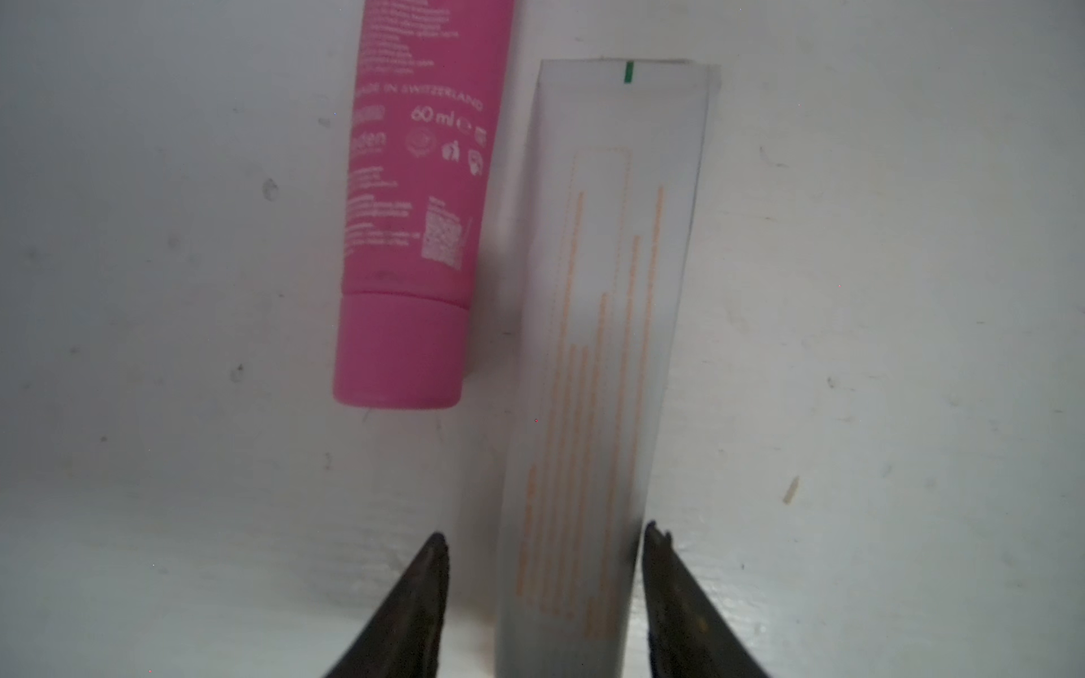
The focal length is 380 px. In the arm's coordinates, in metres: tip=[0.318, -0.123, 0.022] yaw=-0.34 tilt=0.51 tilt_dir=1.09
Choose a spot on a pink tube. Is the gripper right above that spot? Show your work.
Pink tube: pixel (411, 235)
Spot straight below the gripper: (537, 523)
Gap right in the image ≈ -0.029 m
Gap up in the image ≈ 0.070 m
Image right, in the arm's axes = (cos(yaw), sin(yaw)) = (cos(-0.34), sin(-0.34)) = (0.943, -0.333)
Image up, in the arm's axes = (-sin(yaw), cos(yaw)) = (0.333, 0.943)
Move = gap right * image right + gap up * image up = -0.029 * (0.943, -0.333) + 0.070 * (0.333, 0.943) = (-0.004, 0.076) m
Goal = tip + move = (0.318, -0.123) + (-0.004, 0.076) = (0.314, -0.047) m
Distance to move = sqrt((-0.004)^2 + 0.076^2) = 0.076 m
Lined up (within 0.02 m)? 0.076 >= 0.02, so no
